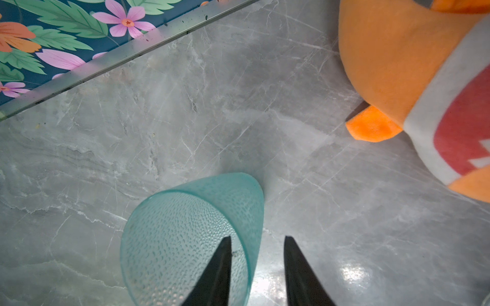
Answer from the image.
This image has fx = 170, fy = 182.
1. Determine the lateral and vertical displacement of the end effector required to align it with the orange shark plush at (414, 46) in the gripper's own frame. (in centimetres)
right 10.8, up 9.4
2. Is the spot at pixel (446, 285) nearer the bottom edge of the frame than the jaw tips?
yep
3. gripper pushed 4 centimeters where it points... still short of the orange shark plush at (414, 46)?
yep
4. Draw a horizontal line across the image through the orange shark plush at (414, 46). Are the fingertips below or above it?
below
